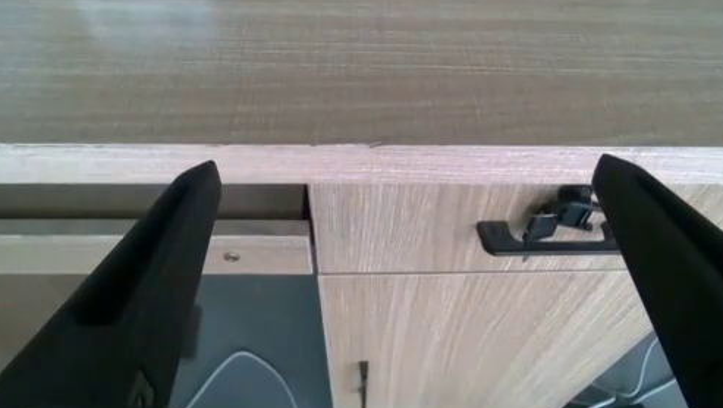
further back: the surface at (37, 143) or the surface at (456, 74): The surface at (456, 74)
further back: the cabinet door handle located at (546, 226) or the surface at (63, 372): The cabinet door handle located at (546, 226)
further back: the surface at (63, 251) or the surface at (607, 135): The surface at (63, 251)
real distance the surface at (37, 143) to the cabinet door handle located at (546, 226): 12.3 inches
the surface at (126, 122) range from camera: 10.3 inches
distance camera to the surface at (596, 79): 11.6 inches
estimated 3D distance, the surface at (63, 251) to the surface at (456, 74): 11.5 inches
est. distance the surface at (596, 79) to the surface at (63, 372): 12.4 inches
